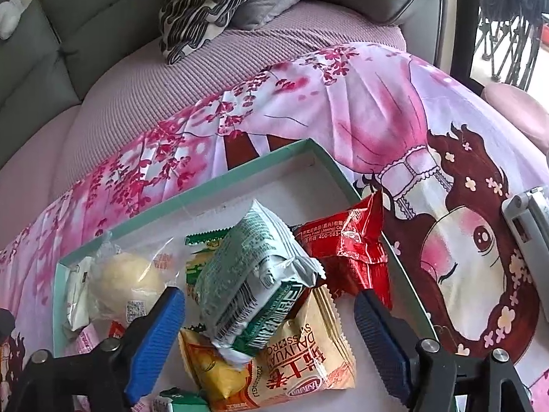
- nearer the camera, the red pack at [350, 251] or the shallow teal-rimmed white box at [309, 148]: The red pack
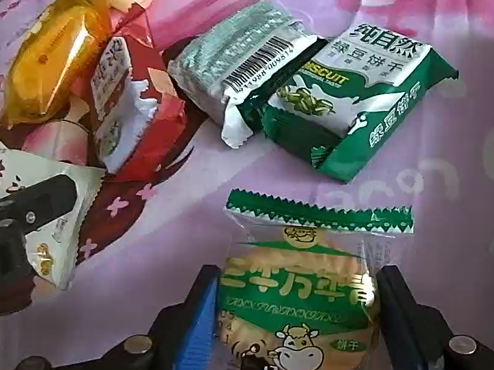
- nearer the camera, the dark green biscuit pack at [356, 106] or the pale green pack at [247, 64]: The dark green biscuit pack
